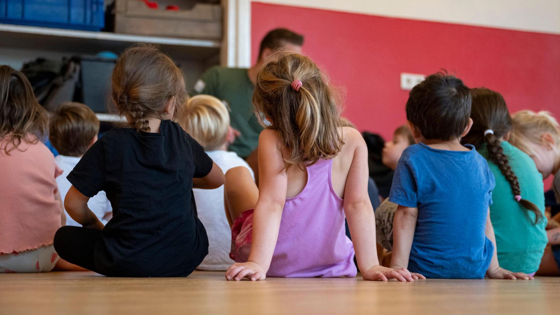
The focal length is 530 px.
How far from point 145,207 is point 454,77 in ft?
3.12

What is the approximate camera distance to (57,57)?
3.46 metres

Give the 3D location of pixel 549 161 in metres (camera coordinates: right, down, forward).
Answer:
(1.04, 0.01, 2.07)

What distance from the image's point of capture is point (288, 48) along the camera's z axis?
9.46 ft

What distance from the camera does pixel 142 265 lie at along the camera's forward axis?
1293 mm

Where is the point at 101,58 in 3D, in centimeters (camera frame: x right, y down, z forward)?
(-103, -56, 306)

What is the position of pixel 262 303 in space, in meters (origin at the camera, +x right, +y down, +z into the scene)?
(-0.03, 0.21, 0.78)

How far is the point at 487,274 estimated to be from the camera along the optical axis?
5.24 feet

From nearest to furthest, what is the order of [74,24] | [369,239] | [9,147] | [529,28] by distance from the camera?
[369,239] → [9,147] → [74,24] → [529,28]

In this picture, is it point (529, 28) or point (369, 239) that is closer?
point (369, 239)

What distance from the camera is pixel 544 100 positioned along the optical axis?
4.09 meters

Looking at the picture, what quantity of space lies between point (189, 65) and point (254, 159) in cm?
169

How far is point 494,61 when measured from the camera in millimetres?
4027

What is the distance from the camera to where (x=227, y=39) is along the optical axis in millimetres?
3312

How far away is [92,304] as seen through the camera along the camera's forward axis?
0.76 meters

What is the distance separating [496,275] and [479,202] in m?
0.25

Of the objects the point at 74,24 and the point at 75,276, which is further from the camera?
the point at 74,24

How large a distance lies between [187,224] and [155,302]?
23.3 inches

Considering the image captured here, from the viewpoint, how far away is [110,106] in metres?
1.41

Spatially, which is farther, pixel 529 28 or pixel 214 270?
pixel 529 28

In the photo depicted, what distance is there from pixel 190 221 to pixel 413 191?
2.02 feet

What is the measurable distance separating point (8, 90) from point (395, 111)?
9.00ft

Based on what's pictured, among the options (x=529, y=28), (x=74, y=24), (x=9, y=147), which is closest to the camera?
(x=9, y=147)
